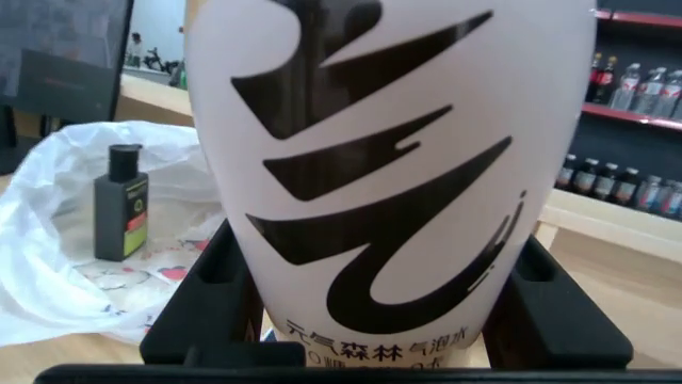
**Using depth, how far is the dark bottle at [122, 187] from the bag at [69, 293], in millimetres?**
130

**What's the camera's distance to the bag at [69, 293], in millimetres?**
334

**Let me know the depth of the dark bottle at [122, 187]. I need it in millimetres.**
412

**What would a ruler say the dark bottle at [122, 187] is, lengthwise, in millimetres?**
143

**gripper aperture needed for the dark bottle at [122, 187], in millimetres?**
60

